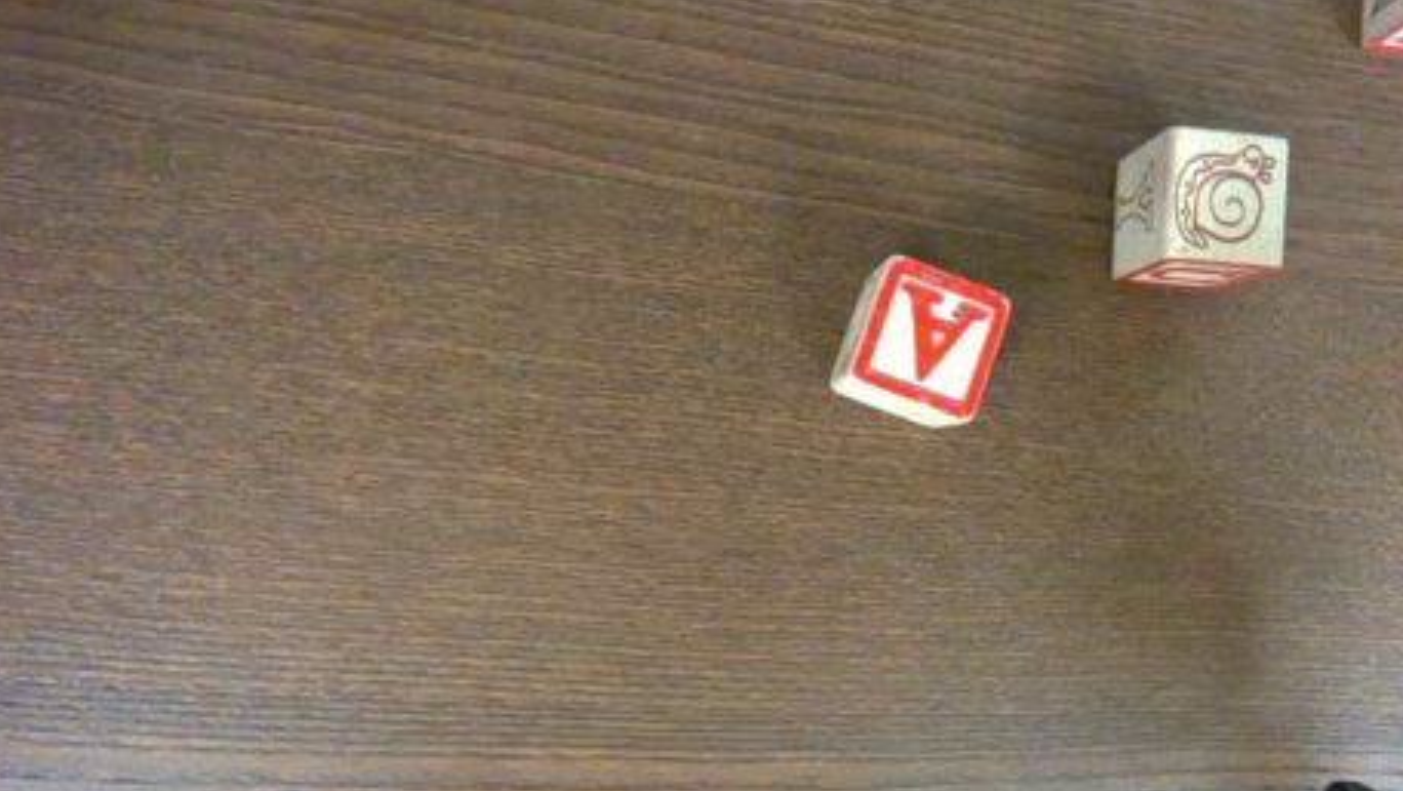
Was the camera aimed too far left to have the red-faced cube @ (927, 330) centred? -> yes
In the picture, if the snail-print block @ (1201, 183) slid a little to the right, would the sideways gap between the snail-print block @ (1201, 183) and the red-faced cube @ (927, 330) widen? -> yes
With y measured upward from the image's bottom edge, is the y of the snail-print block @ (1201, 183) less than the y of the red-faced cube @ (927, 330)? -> no
